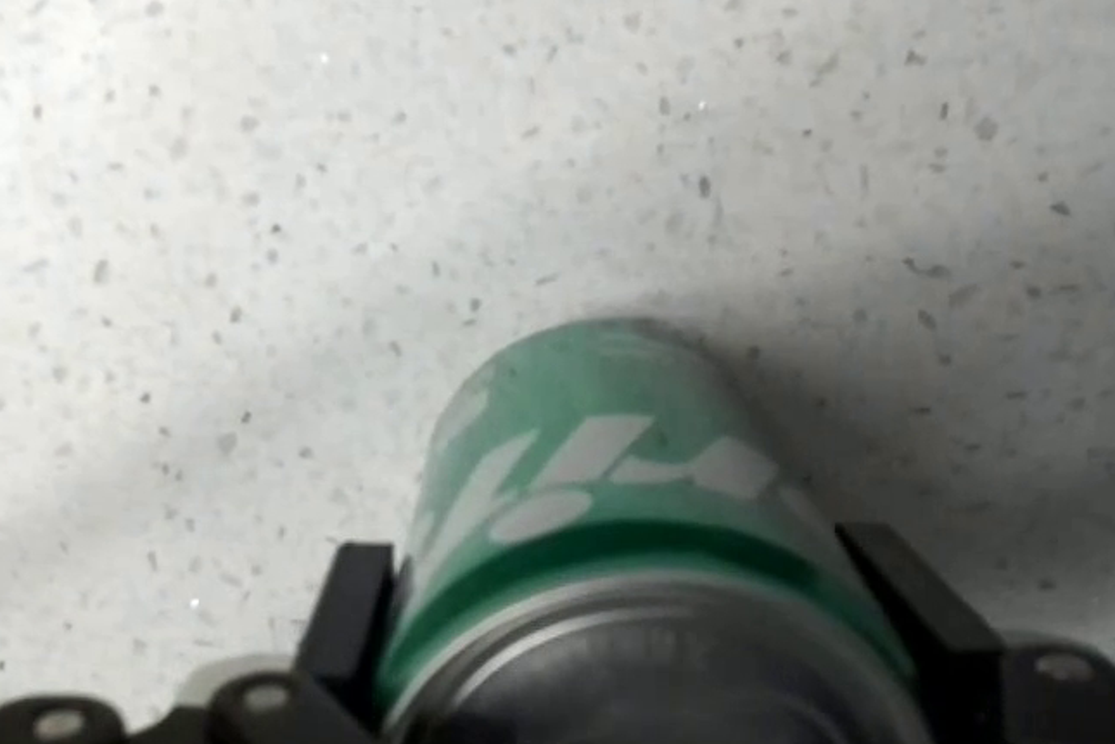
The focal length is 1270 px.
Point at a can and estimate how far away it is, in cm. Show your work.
Location: (645, 665)
Edge pixels: (399, 605), (867, 592)
Span in pixels = sqrt((867 - 399)^2 + (605 - 592)^2) = 468 px
Actual span ≈ 4.9 cm
Depth = focal length * actual span / span in pixels = 1270 * 4.9 / 468 = 13.3 cm
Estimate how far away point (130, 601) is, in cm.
23.9
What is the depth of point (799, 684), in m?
0.126
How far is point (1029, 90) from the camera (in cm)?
18.9
